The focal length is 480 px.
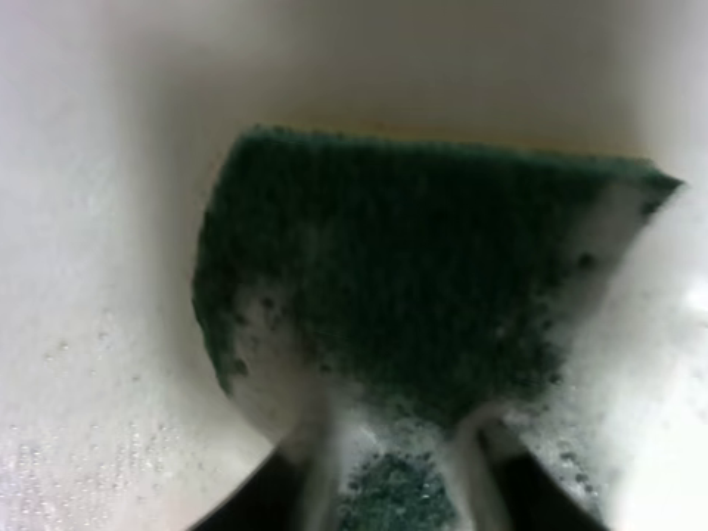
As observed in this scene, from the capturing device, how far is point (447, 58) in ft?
0.253

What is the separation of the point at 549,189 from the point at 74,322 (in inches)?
3.52

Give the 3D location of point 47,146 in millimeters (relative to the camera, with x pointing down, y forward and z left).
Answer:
(-20, 87, 52)

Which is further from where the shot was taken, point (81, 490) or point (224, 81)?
point (81, 490)

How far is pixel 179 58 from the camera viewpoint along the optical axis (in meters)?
0.082

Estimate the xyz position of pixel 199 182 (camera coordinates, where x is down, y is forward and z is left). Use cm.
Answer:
(-1.4, 8.5, 2.6)

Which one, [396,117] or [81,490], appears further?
[81,490]

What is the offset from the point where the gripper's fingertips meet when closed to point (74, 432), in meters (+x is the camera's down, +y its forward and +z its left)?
(0.000, 0.008, 0.065)

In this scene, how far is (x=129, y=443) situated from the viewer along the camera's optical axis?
10.3cm

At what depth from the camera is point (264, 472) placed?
0.226 ft

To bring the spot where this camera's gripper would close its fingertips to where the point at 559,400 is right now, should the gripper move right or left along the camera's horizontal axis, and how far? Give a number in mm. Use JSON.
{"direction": "right", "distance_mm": 30}

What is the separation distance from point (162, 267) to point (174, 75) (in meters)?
0.033

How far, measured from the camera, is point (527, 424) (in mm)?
86

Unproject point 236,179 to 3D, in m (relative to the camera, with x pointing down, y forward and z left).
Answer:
(-0.014, 0.078, 0.018)

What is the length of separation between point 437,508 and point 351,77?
79mm

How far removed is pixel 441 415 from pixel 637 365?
0.139ft

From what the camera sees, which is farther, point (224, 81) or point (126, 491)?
point (126, 491)

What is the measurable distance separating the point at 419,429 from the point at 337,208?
0.137 feet

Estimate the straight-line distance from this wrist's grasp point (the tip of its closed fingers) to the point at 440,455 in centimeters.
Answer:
1.2

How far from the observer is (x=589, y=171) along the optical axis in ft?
0.234

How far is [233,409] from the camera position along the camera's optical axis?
9.3 centimetres

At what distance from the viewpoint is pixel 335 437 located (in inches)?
3.40

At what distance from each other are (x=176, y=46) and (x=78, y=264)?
43 millimetres

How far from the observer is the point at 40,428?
103mm
